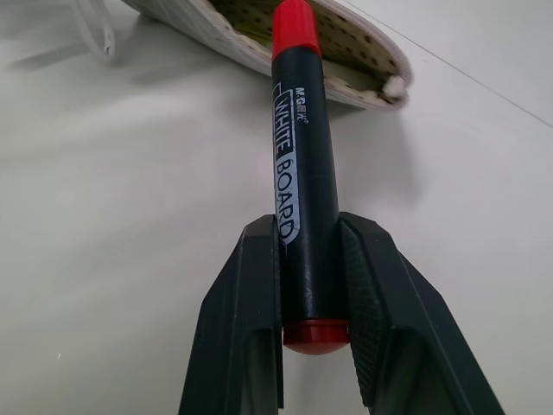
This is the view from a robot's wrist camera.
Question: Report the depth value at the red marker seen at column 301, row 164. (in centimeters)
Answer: 9.5 centimetres

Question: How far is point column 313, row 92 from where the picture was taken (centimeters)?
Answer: 10.6 centimetres

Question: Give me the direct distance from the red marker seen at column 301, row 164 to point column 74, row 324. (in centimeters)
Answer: 9.6 centimetres

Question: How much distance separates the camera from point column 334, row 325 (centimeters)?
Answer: 7.5 centimetres

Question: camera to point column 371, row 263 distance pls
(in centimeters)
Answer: 6.8 centimetres

